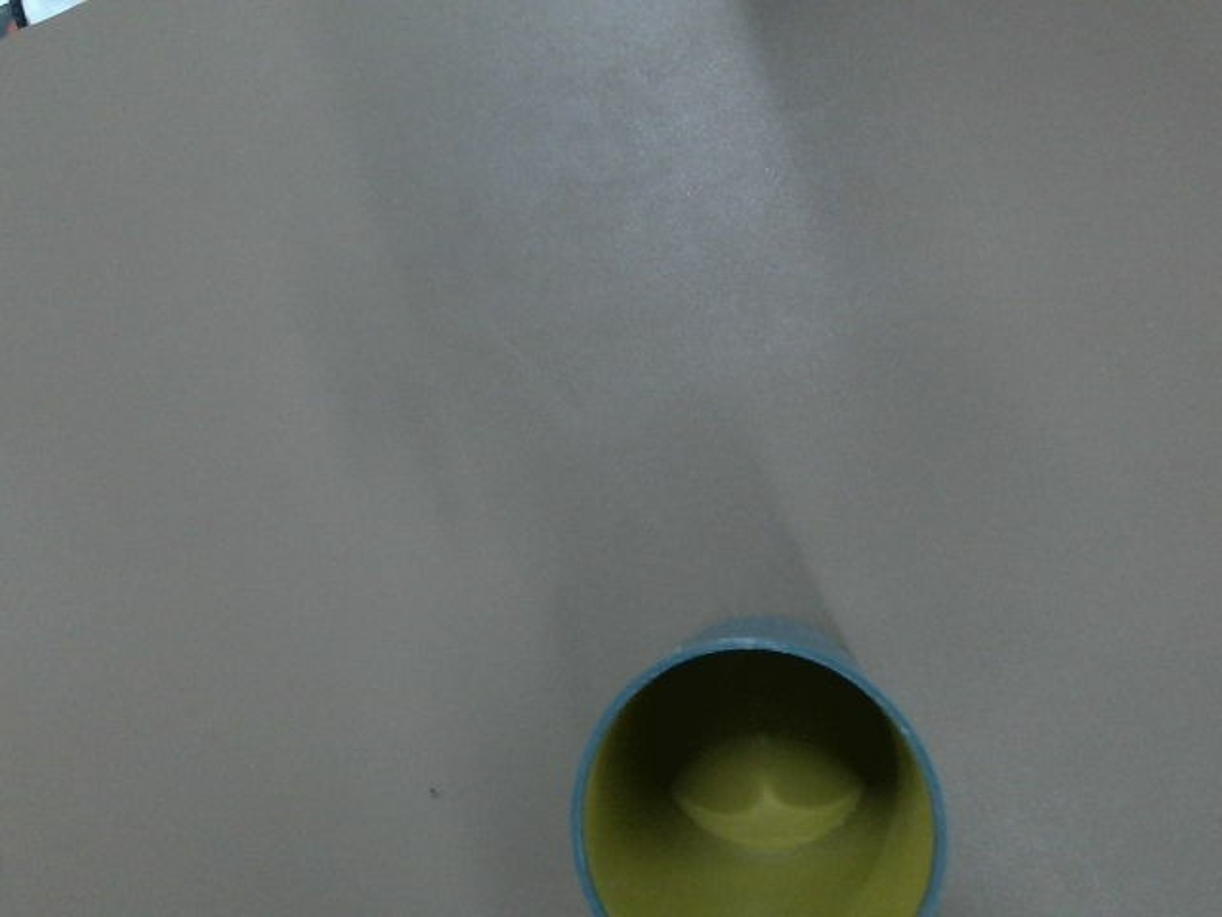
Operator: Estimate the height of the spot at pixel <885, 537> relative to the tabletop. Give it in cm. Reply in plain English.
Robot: Measured up from the tabletop, the spot at pixel <885, 537> is at 0 centimetres.
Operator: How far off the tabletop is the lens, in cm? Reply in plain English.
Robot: The camera is 30 centimetres above the tabletop.
